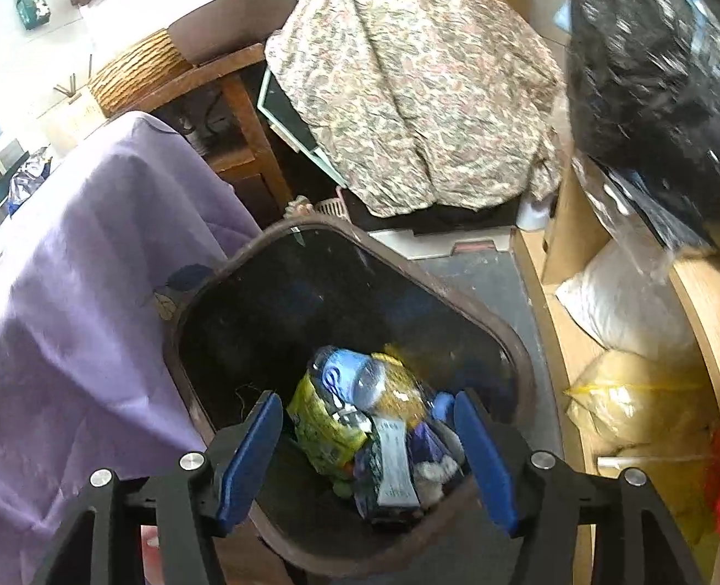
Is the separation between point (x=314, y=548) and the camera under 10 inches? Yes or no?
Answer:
yes
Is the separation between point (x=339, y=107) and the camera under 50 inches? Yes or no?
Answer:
yes
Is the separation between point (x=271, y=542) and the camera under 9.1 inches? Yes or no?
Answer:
yes
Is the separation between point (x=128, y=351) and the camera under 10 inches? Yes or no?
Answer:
yes
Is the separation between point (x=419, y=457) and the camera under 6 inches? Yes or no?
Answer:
no
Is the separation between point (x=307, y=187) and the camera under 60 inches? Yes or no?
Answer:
yes
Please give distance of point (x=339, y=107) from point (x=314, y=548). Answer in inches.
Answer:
Estimated: 25 inches.
